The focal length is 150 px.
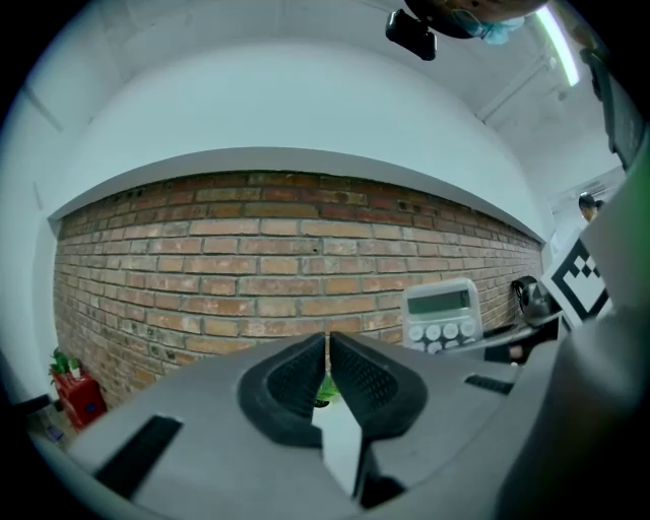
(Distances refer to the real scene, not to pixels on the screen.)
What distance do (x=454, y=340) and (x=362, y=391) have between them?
141 millimetres

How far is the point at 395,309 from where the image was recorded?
0.460m

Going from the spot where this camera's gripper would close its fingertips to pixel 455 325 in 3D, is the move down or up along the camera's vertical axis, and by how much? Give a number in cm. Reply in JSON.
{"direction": "down", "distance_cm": 2.1}

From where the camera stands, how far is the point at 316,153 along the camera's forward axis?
0.355 metres

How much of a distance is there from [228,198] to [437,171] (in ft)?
2.338

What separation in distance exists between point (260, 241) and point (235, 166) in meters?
0.239

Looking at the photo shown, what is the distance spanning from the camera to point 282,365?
65mm

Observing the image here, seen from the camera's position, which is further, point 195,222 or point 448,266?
point 448,266

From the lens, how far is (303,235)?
17.50 inches

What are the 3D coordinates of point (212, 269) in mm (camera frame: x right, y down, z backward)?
(-323, 29, -381)

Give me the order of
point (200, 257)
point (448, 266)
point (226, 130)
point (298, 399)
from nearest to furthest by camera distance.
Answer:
1. point (298, 399)
2. point (226, 130)
3. point (200, 257)
4. point (448, 266)

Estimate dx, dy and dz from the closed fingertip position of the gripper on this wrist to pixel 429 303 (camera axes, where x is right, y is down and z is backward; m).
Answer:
(0.111, -0.003, -0.044)

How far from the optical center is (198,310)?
1.161 ft

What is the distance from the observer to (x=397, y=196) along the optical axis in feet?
1.750

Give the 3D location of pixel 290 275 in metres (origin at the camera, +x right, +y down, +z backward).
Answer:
(-0.097, 0.046, -0.422)

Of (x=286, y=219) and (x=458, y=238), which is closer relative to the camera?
(x=286, y=219)

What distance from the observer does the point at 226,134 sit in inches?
11.63

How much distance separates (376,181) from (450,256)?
0.441 meters

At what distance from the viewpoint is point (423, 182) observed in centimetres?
45.3

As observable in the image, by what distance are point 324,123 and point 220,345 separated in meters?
0.703

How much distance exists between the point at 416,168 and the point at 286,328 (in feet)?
2.045

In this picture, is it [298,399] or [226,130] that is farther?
[226,130]

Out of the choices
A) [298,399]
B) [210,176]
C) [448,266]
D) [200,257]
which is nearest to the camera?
[298,399]

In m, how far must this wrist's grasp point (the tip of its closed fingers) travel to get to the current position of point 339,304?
0.332

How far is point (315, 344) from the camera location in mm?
94

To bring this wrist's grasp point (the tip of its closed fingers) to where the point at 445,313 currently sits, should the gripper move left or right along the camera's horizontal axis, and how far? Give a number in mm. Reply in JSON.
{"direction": "right", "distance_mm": 127}

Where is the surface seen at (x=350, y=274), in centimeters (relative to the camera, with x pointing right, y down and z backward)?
(7.6, 4.6, -45.4)
